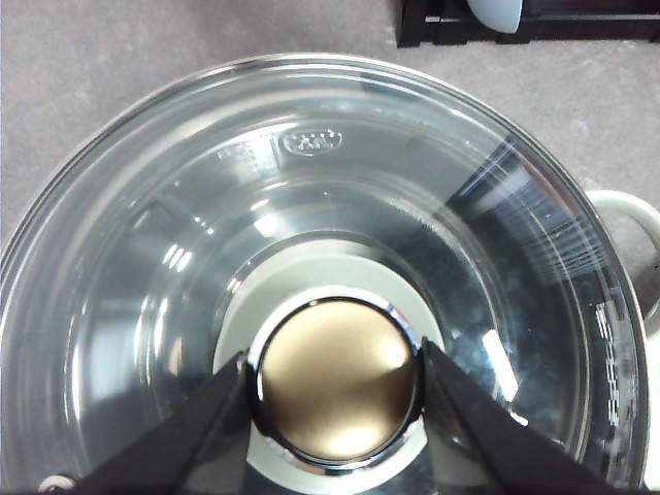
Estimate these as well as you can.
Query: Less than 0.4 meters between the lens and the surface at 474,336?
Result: Yes
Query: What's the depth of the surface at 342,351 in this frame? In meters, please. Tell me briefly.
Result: Approximately 0.113 meters.
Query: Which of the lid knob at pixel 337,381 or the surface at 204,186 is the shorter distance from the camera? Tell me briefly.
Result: The lid knob at pixel 337,381 sits closer.
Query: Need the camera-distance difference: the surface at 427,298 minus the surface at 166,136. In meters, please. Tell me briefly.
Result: The gap is 0.036 meters.
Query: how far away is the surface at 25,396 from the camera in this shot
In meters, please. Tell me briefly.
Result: Estimated at 0.168 meters.
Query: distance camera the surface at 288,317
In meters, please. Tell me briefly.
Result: It's about 0.114 meters away.
